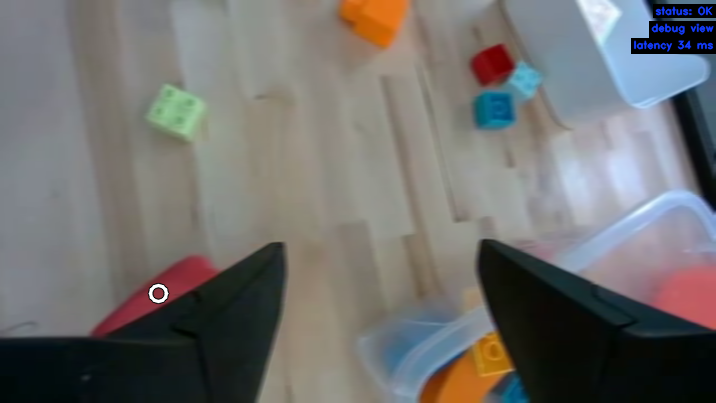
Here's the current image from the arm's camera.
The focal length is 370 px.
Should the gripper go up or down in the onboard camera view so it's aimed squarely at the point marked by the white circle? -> down
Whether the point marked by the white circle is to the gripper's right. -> no
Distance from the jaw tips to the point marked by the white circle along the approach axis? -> about 7.5 cm
